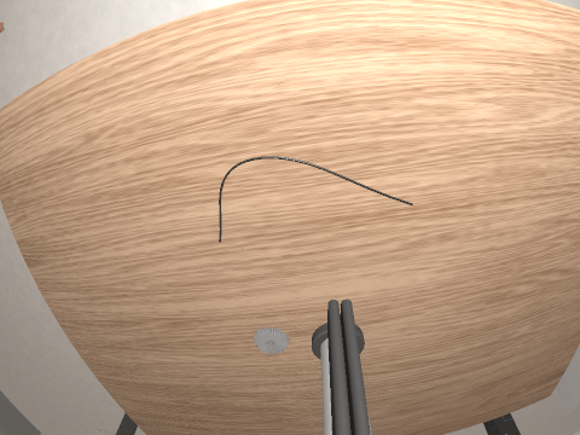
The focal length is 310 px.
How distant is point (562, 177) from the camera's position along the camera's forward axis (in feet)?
1.19

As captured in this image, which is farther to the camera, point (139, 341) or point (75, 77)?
point (139, 341)

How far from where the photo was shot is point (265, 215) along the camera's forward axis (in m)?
0.42

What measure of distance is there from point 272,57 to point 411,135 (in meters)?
0.20

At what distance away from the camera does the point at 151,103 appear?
1.187ft

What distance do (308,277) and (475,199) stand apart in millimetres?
273

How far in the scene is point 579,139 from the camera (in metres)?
0.34

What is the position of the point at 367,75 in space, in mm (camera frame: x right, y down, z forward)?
(92, -172, 337)

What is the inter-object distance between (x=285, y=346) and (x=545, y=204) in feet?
1.65

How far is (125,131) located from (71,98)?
114 mm

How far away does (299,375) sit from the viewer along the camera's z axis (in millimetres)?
543

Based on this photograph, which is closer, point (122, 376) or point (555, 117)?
point (555, 117)

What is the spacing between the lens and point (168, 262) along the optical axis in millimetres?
455

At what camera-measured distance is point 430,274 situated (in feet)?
1.45

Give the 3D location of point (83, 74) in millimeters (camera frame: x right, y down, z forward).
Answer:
(-300, -205, 345)

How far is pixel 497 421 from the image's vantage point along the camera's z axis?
1.45 metres

